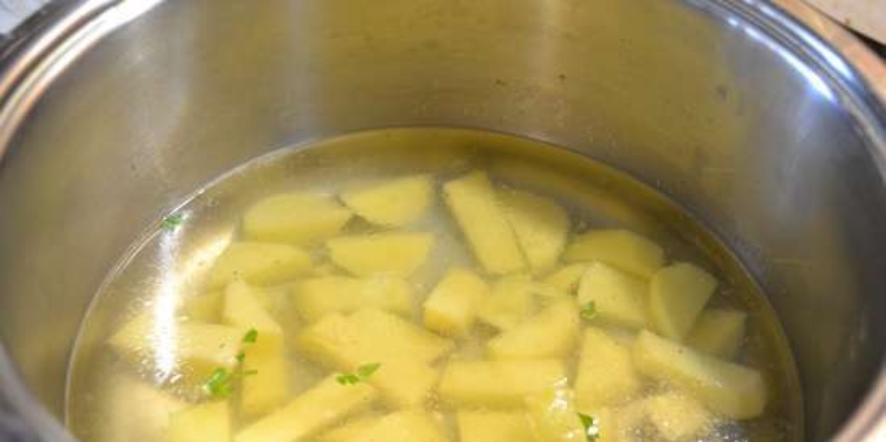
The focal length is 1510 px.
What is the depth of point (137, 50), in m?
0.44
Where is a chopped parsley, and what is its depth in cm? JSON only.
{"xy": [226, 376], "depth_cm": 42.7}
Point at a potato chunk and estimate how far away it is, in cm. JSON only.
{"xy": [369, 339], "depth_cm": 43.7}
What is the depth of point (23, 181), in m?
0.40
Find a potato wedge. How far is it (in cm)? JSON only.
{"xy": [703, 376], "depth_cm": 43.3}
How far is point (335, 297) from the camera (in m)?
0.45
